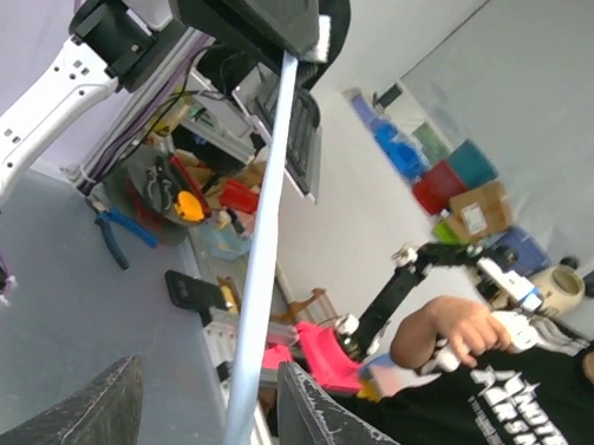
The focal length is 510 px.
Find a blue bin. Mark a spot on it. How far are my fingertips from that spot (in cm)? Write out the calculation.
Where the fingertips would meet: at (209, 367), depth ≈ 14.8 cm
Blue bin: at (469, 162), depth ≈ 250.7 cm
Ahead = object depth - fingertip depth = 250.7 - 14.8 = 235.9 cm
Right of the fingertips ≈ 116.9 cm
Down from the fingertips ≈ -62.3 cm
Distance = √(ahead² + right² + down²) = √(235.9² + 116.9² + (-62.3)²) = 270.5 cm
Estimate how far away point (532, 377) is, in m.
0.916
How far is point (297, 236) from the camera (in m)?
3.026
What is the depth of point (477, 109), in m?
2.677
